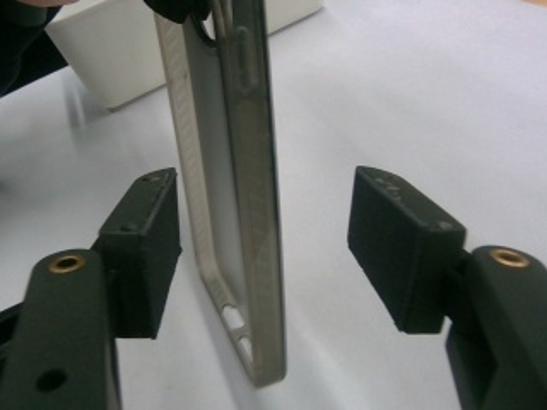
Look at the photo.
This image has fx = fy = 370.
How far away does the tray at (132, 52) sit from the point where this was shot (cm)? About 32.7 cm.
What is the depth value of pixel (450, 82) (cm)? About 29.8 cm.
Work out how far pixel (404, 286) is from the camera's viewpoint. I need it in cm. About 8.6 cm.
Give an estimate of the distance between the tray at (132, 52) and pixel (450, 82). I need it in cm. About 26.9 cm.
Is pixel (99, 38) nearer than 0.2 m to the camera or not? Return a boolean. False
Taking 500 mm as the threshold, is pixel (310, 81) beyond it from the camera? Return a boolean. False
